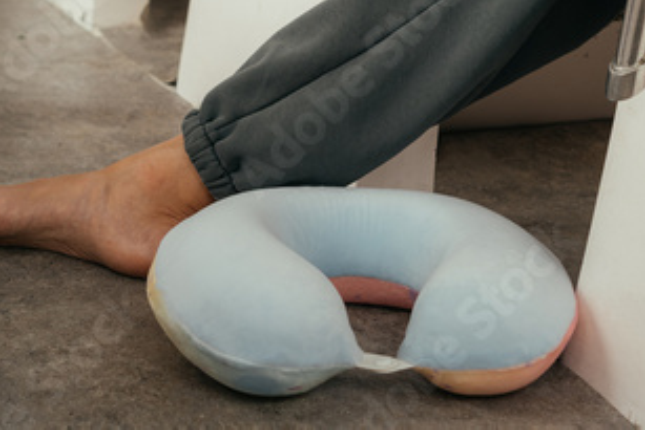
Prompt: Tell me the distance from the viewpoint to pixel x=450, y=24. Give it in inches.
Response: 56.3 inches.

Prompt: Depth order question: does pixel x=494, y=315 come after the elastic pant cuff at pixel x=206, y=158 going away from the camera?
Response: no

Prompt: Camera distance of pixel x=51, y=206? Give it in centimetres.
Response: The depth is 146.9 centimetres.

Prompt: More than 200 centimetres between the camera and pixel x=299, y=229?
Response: no

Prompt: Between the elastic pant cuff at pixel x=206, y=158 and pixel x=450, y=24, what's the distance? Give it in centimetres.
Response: approx 24.9 centimetres

